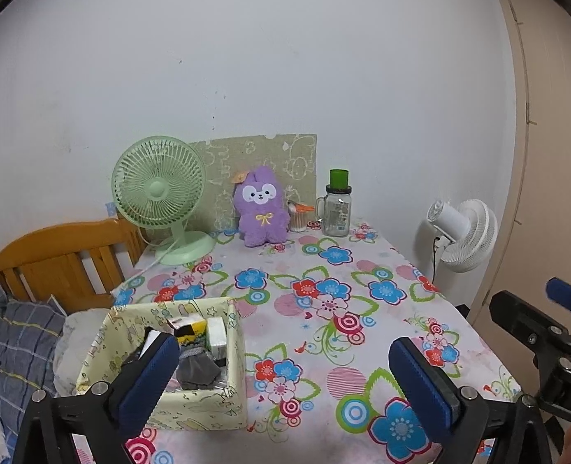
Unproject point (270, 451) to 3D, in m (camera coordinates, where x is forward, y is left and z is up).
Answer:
(0.210, 0.017, -0.250)

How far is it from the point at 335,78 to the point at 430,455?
35.20 inches

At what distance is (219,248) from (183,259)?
0.356 feet

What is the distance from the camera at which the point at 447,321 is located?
387 mm

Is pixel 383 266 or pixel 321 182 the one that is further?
pixel 321 182

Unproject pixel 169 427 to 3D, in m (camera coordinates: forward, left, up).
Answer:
(0.212, 0.142, -0.230)

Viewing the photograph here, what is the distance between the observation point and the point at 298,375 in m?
0.316

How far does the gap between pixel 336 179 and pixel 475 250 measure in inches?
21.15

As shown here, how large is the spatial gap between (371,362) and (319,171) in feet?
1.970

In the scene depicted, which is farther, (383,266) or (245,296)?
(383,266)

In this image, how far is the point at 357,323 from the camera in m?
0.408

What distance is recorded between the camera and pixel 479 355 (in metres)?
0.300

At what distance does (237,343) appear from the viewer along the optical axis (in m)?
0.270

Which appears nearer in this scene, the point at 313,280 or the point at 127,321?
the point at 127,321

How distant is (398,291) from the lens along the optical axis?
48.4cm

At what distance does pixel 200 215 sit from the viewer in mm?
769

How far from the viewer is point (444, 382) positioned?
6.5cm
